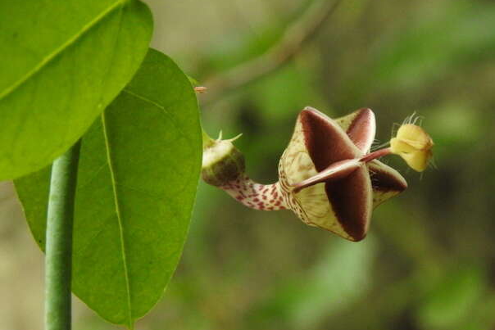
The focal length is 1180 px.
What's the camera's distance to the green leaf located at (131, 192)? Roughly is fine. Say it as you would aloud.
One hundred eighty-seven millimetres
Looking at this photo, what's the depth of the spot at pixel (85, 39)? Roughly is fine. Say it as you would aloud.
One hundred sixty-six millimetres
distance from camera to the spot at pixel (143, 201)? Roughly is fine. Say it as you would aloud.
One hundred eighty-seven millimetres
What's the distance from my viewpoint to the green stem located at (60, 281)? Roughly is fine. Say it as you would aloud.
One hundred sixty-six millimetres
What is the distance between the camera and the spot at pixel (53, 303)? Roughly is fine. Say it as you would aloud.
One hundred sixty-six millimetres
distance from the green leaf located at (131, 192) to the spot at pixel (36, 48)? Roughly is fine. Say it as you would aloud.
Thirty-four millimetres
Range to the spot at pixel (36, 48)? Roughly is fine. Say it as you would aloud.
One hundred sixty-one millimetres
